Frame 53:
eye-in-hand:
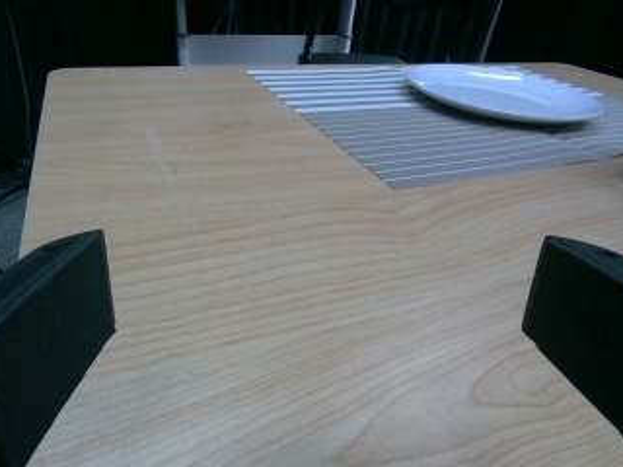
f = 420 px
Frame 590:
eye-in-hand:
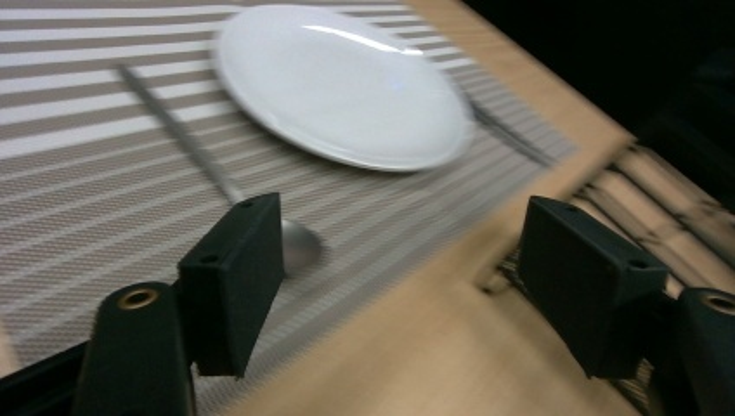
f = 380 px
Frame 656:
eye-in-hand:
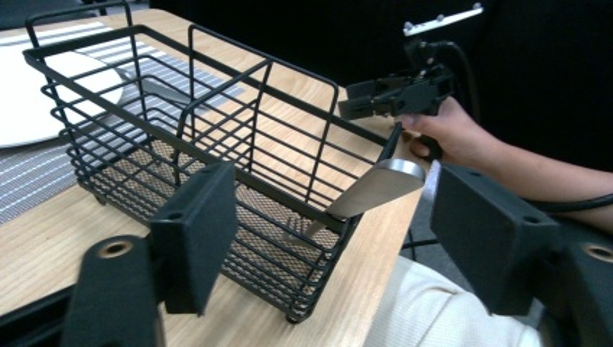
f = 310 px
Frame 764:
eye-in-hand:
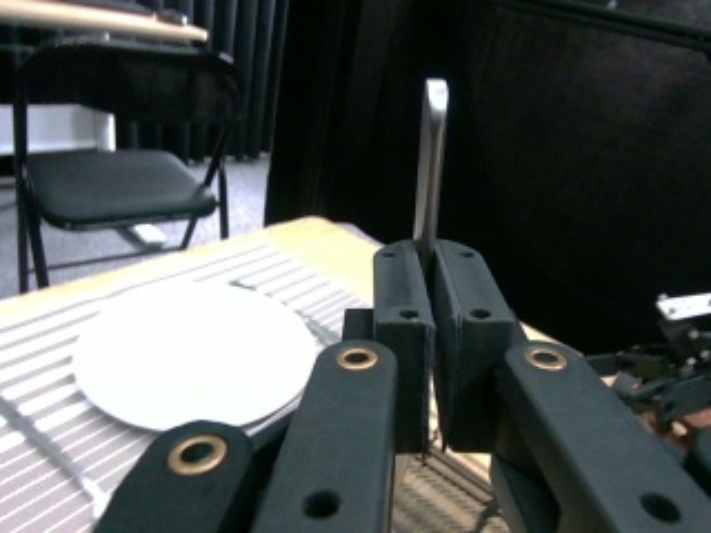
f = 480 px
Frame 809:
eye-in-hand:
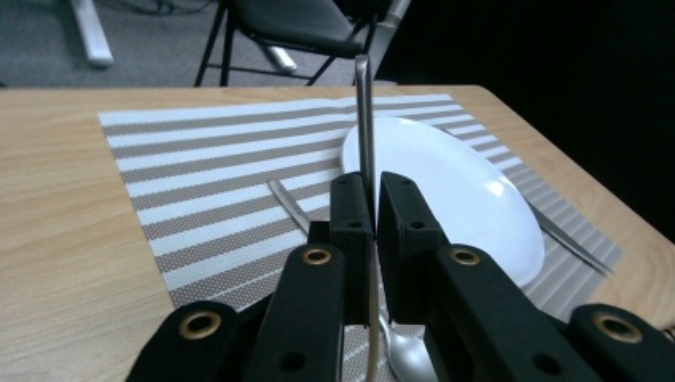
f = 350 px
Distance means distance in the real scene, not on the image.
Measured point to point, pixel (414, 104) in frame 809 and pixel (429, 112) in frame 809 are 0.9in apart.
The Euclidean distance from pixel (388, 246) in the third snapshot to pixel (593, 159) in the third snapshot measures 45.1in.
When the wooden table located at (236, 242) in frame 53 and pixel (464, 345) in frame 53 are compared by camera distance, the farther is the wooden table located at (236, 242) in frame 53.
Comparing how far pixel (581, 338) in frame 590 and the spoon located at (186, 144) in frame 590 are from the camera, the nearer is pixel (581, 338) in frame 590.
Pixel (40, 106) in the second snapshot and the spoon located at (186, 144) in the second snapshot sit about 2.9in from each other.
